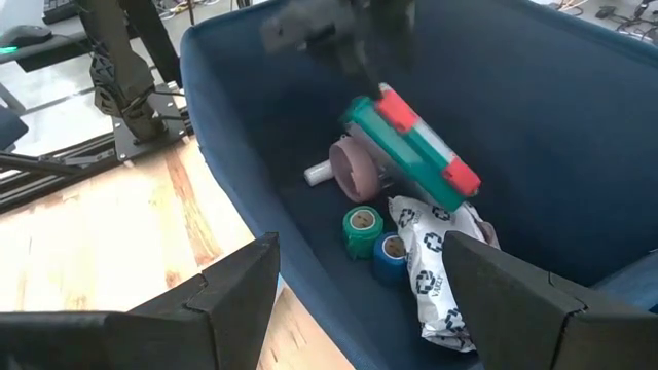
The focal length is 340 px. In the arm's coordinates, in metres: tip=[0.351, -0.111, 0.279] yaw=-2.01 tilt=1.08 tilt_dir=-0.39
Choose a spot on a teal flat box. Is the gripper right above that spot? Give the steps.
Teal flat box: pixel (405, 144)
Going straight down, the gripper lands: below the image
Offset right in the image ~ 0.049 m
Offset up in the image ~ 0.178 m
Image right, in the arm's axes = (cos(yaw), sin(yaw)) = (cos(-2.01), sin(-2.01)) = (-0.425, -0.905)
Image up, in the arm's axes = (-sin(yaw), cos(yaw)) = (0.905, -0.425)
Move = offset right * image right + offset up * image up = 0.049 * (-0.425, -0.905) + 0.178 * (0.905, -0.425) = (0.140, -0.120) m
New position = tip + move = (0.351, -0.111) + (0.140, -0.120) = (0.491, -0.231) m
Length of the move = sqrt(0.140**2 + (-0.120)**2) = 0.184 m
Lined up (within 0.02 m)? 0.184 >= 0.02, so no
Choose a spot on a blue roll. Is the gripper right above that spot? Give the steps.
Blue roll: pixel (389, 252)
Going straight down, the gripper lands: below the image
Offset right in the image ~ 0.034 m
Offset up in the image ~ 0.136 m
Image right, in the arm's axes = (cos(yaw), sin(yaw)) = (cos(-2.01), sin(-2.01)) = (-0.425, -0.905)
Image up, in the arm's axes = (-sin(yaw), cos(yaw)) = (0.905, -0.425)
Move = offset right * image right + offset up * image up = 0.034 * (-0.425, -0.905) + 0.136 * (0.905, -0.425) = (0.109, -0.089) m
New position = tip + move = (0.351, -0.111) + (0.109, -0.089) = (0.460, -0.200) m
Length of the move = sqrt(0.109**2 + (-0.089)**2) = 0.141 m
Lined up (within 0.02 m)? 0.141 >= 0.02, so no
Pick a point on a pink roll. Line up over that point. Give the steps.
Pink roll: pixel (354, 169)
Going straight down, the gripper lands: below the image
Offset right in the image ~ 0.001 m
Offset up in the image ~ 0.229 m
Image right, in the arm's axes = (cos(yaw), sin(yaw)) = (cos(-2.01), sin(-2.01)) = (-0.425, -0.905)
Image up, in the arm's axes = (-sin(yaw), cos(yaw)) = (0.905, -0.425)
Move = offset right * image right + offset up * image up = 0.001 * (-0.425, -0.905) + 0.229 * (0.905, -0.425) = (0.207, -0.098) m
New position = tip + move = (0.351, -0.111) + (0.207, -0.098) = (0.558, -0.209) m
Length of the move = sqrt(0.207**2 + (-0.098)**2) = 0.229 m
Lined up before moving (within 0.02 m)? 0.229 >= 0.02, so no
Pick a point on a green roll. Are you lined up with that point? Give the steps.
Green roll: pixel (361, 228)
Going straight down, the gripper lands: below the image
Offset right in the image ~ 0.005 m
Offset up in the image ~ 0.169 m
Image right, in the arm's axes = (cos(yaw), sin(yaw)) = (cos(-2.01), sin(-2.01)) = (-0.425, -0.905)
Image up, in the arm's axes = (-sin(yaw), cos(yaw)) = (0.905, -0.425)
Move = offset right * image right + offset up * image up = 0.005 * (-0.425, -0.905) + 0.169 * (0.905, -0.425) = (0.151, -0.076) m
New position = tip + move = (0.351, -0.111) + (0.151, -0.076) = (0.502, -0.187) m
Length of the move = sqrt(0.151**2 + (-0.076)**2) = 0.169 m
Lined up (within 0.02 m)? 0.169 >= 0.02, so no
